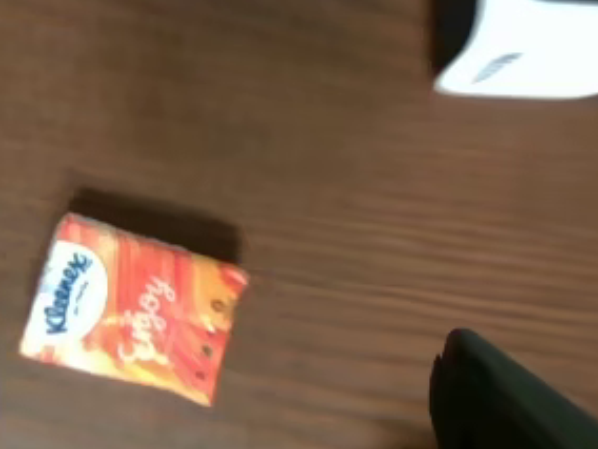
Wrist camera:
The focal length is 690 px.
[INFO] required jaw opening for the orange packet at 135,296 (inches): 2
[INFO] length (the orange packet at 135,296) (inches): 3
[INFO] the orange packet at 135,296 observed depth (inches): 10
